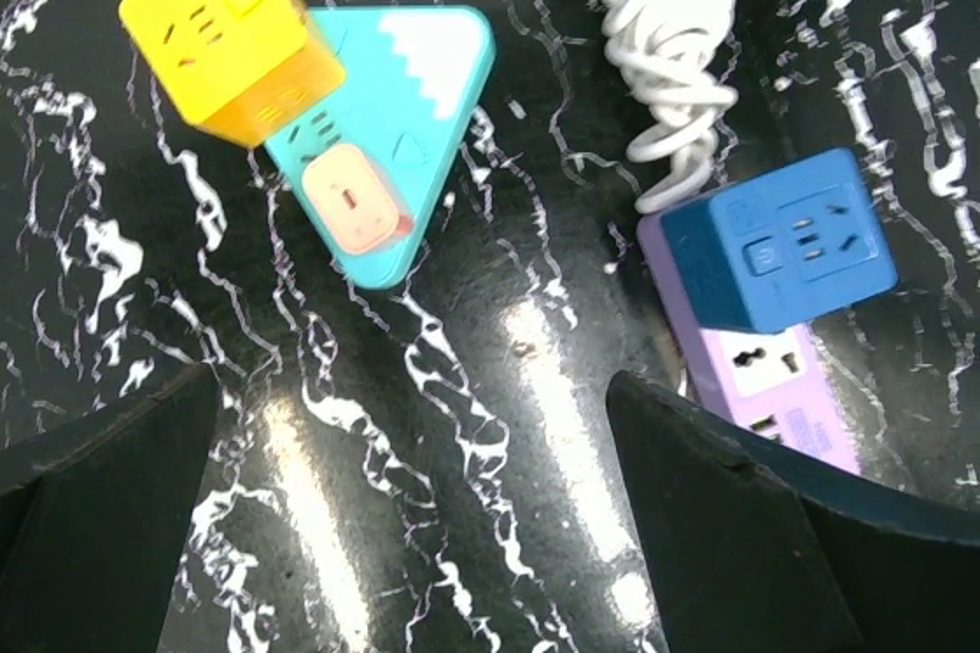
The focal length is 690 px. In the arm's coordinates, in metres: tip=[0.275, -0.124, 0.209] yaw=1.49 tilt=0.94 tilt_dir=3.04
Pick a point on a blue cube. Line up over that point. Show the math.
Blue cube: pixel (779, 256)
Where the gripper would land: (403, 369)
Error right in the image ≈ 0.142 m
Error up in the image ≈ 0.047 m
Image right, in the arm's axes = (cos(yaw), sin(yaw)) = (cos(1.49), sin(1.49)) = (0.081, 0.997)
Image up, in the arm's axes = (-sin(yaw), cos(yaw)) = (-0.997, 0.081)
Move = error right · image right + error up · image up = 0.142 · (0.081, 0.997) + 0.047 · (-0.997, 0.081) = (-0.035, 0.145) m
Goal = tip + move = (0.275, -0.124) + (-0.035, 0.145) = (0.240, 0.021) m
Distance to move = √((-0.035)² + 0.145²) = 0.149 m
Already lined up (within 0.02 m)? 0.149 ≥ 0.02, so no
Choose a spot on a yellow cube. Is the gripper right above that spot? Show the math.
Yellow cube: pixel (231, 28)
Where the gripper would land: (403, 369)
Error right in the image ≈ -0.069 m
Error up in the image ≈ 0.131 m
Image right, in the arm's axes = (cos(yaw), sin(yaw)) = (cos(1.49), sin(1.49)) = (0.081, 0.997)
Image up, in the arm's axes = (-sin(yaw), cos(yaw)) = (-0.997, 0.081)
Move = error right · image right + error up · image up = -0.069 · (0.081, 0.997) + 0.131 · (-0.997, 0.081) = (-0.136, -0.058) m
Goal = tip + move = (0.275, -0.124) + (-0.136, -0.058) = (0.139, -0.182) m
Distance to move = √((-0.136)² + (-0.058)²) = 0.148 m
Lined up (within 0.02 m)? 0.148 ≥ 0.02, so no
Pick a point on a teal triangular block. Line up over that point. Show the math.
Teal triangular block: pixel (385, 137)
Where the gripper would land: (403, 369)
Error right in the image ≈ -0.010 m
Error up in the image ≈ 0.107 m
Image right, in the arm's axes = (cos(yaw), sin(yaw)) = (cos(1.49), sin(1.49)) = (0.081, 0.997)
Image up, in the arm's axes = (-sin(yaw), cos(yaw)) = (-0.997, 0.081)
Move = error right · image right + error up · image up = -0.010 · (0.081, 0.997) + 0.107 · (-0.997, 0.081) = (-0.107, -0.001) m
Goal = tip + move = (0.275, -0.124) + (-0.107, -0.001) = (0.168, -0.125) m
Distance to move = √((-0.107)² + (-0.001)²) = 0.107 m
Already lined up (within 0.02 m)? 0.107 ≥ 0.02, so no
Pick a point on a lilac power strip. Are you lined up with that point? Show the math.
Lilac power strip: pixel (797, 398)
Where the gripper would land: (403, 369)
Error right in the image ≈ 0.186 m
Error up in the image ≈ -0.011 m
Image right, in the arm's axes = (cos(yaw), sin(yaw)) = (cos(1.49), sin(1.49)) = (0.081, 0.997)
Image up, in the arm's axes = (-sin(yaw), cos(yaw)) = (-0.997, 0.081)
Move = error right · image right + error up · image up = 0.186 · (0.081, 0.997) + (-0.011) · (-0.997, 0.081) = (0.026, 0.185) m
Goal = tip + move = (0.275, -0.124) + (0.026, 0.185) = (0.301, 0.061) m
Distance to move = √(0.026² + 0.185²) = 0.187 m
Lined up (within 0.02 m)? 0.187 ≥ 0.02, so no
